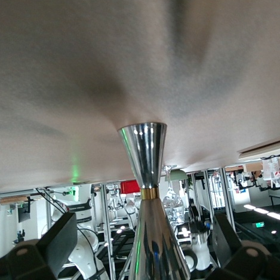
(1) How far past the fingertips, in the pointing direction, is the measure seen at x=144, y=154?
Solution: The approach depth from the fingertips to the measure seen at x=144, y=154 is about 0.7 inches.
